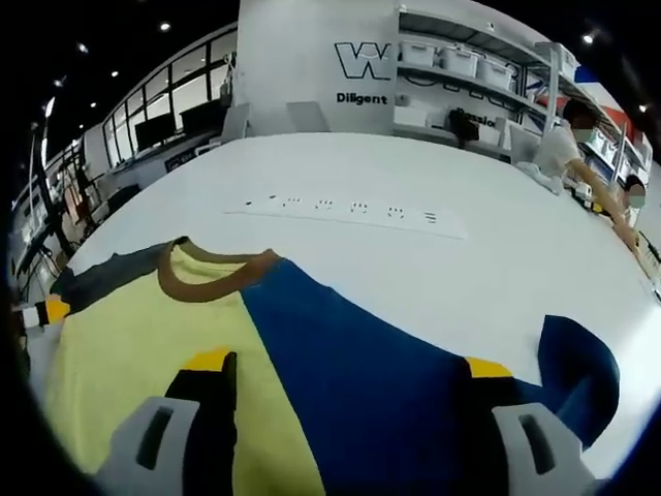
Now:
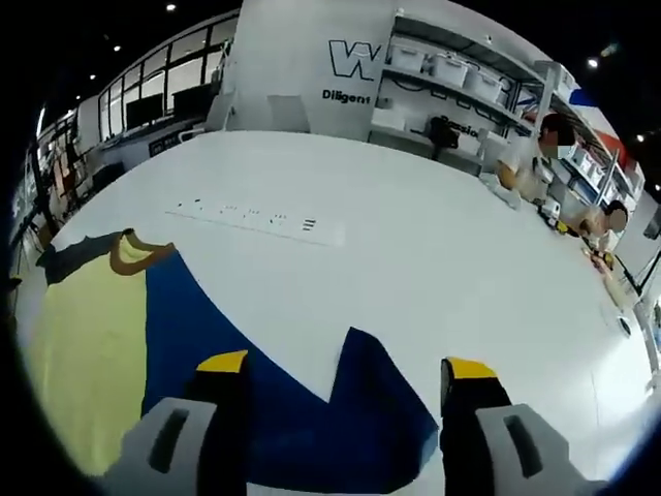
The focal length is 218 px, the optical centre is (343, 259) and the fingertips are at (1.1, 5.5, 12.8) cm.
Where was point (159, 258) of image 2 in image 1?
[260, 273]
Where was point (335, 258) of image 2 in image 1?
[475, 249]
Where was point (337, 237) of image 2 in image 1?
[459, 227]
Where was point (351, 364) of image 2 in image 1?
[552, 348]
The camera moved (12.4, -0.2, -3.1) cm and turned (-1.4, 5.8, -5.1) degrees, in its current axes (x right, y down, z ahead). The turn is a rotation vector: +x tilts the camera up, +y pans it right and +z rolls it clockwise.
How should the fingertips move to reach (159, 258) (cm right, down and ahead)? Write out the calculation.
In image 1: (260, 273)
Lens distortion: too large to triangulate
Depth by eye ≈ 18.6 cm
Right of the camera ≈ -21.2 cm
Down from the camera ≈ -0.1 cm
Offset = (right, down, depth) - fingertips = (-21.2, -0.1, 18.6) - (1.1, 5.5, 12.8) = (-22.3, -5.6, 5.8) cm
If I closed now, would that point be between the fingertips? no
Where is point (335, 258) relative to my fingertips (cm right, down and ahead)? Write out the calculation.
In image 1: (475, 249)
Lens distortion: too large to triangulate
Depth by eye ≈ 23.5 cm
Right of the camera = (x - centre x) · depth / focal length = (335 - 343) · 23.5 / 218 = -0.9 cm
Down from the camera = (y - centre y) · depth / focal length = (258 - 259) · 23.5 / 218 = -0.1 cm
Offset = (right, down, depth) - fingertips = (-0.9, -0.1, 23.5) - (1.1, 5.5, 12.8) = (-2.0, -5.6, 10.7) cm
If I closed now, would that point be between the fingertips? no
